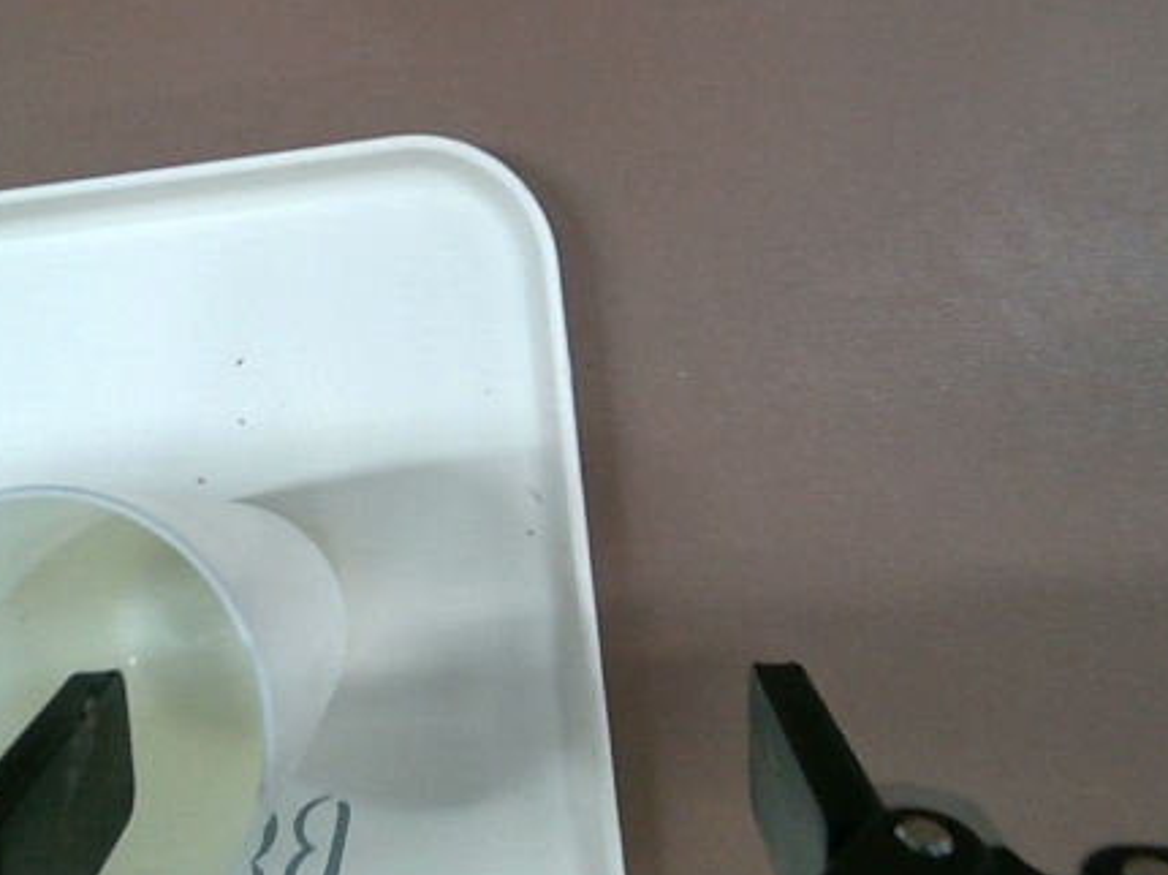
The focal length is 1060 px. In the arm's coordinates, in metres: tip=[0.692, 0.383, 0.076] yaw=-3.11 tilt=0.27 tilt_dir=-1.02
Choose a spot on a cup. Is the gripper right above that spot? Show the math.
Cup: pixel (17, 591)
Spot straight below the gripper: (502, 607)
Gap right in the image ≈ -0.095 m
Gap up in the image ≈ 0.008 m
Image right, in the arm's axes = (cos(yaw), sin(yaw)) = (cos(-3.11), sin(-3.11)) = (-1.000, -0.032)
Image up, in the arm's axes = (-sin(yaw), cos(yaw)) = (0.032, -1.000)
Move = gap right × image right + gap up × image up = -0.095 × (-1.000, -0.032) + 0.008 × (0.032, -1.000) = (0.095, -0.005) m
Target = tip + move = (0.692, 0.383) + (0.095, -0.005) = (0.787, 0.378) m
Distance to move = √(0.095² + (-0.005)²) = 0.095 m
Lined up (within 0.02 m)? 0.095 ≥ 0.02, so no
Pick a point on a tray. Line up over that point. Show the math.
Tray: pixel (319, 332)
Spot straight below the gripper: (502, 607)
Gap right in the image ≈ -0.042 m
Gap up in the image ≈ 0.062 m
Image right, in the arm's axes = (cos(yaw), sin(yaw)) = (cos(-3.11), sin(-3.11)) = (-1.000, -0.032)
Image up, in the arm's axes = (-sin(yaw), cos(yaw)) = (0.032, -1.000)
Move = gap right × image right + gap up × image up = -0.042 × (-1.000, -0.032) + 0.062 × (0.032, -1.000) = (0.044, -0.061) m
Target = tip + move = (0.692, 0.383) + (0.044, -0.061) = (0.736, 0.322) m
Distance to move = √(0.044² + (-0.061)²) = 0.075 m
Lined up before moving (within 0.02 m)? 0.075 ≥ 0.02, so no
